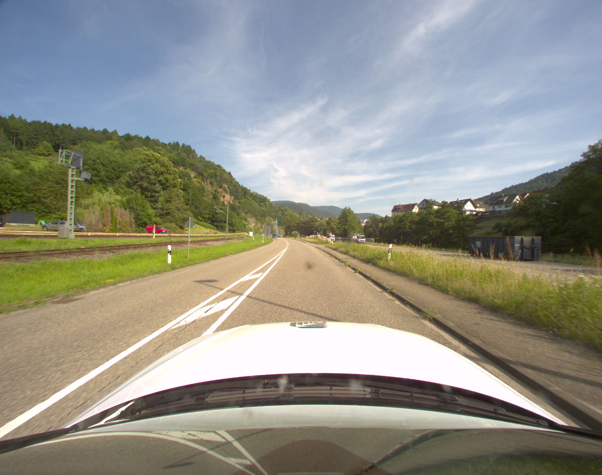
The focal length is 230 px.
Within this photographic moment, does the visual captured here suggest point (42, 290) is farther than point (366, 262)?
No

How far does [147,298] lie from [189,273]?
404cm

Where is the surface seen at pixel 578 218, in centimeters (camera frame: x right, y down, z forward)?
(6792, -438, 5593)

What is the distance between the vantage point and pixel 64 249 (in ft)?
42.0

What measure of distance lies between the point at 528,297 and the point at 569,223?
78.1 meters

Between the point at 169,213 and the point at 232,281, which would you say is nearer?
the point at 232,281

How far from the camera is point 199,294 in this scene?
246 inches

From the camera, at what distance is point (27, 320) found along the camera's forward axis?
4271 mm

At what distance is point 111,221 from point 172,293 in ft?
120

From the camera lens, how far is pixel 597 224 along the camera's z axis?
50.2m

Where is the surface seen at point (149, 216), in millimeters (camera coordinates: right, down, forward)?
(-28586, -3552, 41403)

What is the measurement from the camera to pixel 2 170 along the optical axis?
3645 cm

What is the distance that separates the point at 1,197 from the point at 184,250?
39134mm

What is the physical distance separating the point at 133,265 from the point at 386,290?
11155mm

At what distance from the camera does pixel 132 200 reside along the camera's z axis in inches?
1581

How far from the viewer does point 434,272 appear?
7054mm

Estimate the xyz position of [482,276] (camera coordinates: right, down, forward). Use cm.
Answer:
(432, 97, 549)

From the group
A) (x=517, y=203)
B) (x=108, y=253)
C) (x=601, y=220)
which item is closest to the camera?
(x=108, y=253)

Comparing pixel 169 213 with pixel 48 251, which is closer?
pixel 48 251

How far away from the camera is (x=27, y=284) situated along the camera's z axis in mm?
6321

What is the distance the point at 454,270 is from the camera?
21.1 ft

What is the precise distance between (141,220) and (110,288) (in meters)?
40.1

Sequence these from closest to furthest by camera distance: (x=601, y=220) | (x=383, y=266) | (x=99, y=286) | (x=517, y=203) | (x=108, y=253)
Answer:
(x=99, y=286)
(x=383, y=266)
(x=108, y=253)
(x=601, y=220)
(x=517, y=203)
